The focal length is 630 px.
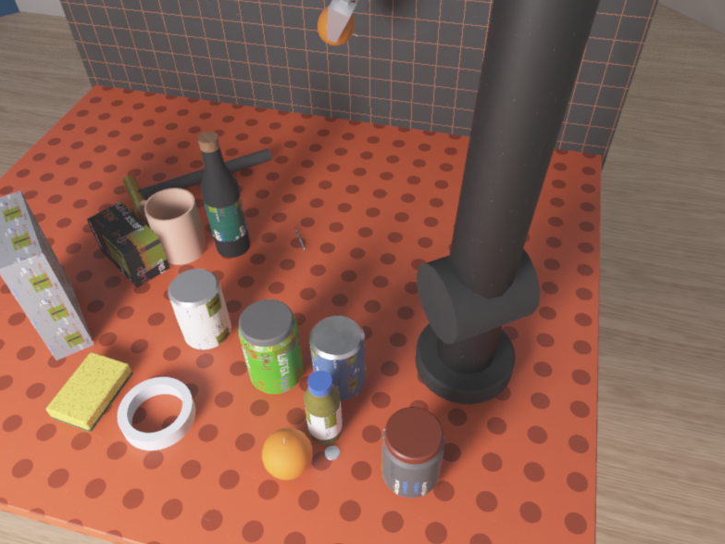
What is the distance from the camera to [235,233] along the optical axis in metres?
1.06

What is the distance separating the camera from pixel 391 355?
953 millimetres

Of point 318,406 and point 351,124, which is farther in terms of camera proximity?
point 351,124

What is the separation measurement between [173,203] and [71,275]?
21.2cm

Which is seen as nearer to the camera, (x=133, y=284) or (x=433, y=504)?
(x=433, y=504)

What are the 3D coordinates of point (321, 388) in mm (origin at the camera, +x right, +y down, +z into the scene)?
(-50, 143, 772)

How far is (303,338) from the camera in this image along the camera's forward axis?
0.98 metres

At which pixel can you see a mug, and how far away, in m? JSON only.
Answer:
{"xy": [178, 232], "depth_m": 1.036}

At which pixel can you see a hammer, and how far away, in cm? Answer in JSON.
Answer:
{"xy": [188, 178], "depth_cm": 121.1}

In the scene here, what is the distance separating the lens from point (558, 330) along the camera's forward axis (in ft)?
3.21

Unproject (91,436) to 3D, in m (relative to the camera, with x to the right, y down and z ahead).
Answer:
(-0.375, 0.228, 0.869)

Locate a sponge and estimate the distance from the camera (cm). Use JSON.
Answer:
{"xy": [90, 391], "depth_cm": 88.8}

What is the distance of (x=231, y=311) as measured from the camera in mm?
1016

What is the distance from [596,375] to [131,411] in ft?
2.20

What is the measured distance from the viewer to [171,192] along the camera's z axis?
1.07 meters

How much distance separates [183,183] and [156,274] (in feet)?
0.73

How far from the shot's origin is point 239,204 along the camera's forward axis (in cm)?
103.4

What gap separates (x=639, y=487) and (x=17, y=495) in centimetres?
138.5

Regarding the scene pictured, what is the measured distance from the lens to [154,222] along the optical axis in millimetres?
1023

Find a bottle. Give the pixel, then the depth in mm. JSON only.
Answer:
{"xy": [323, 409], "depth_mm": 790}

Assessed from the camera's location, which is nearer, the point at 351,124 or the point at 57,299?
the point at 57,299
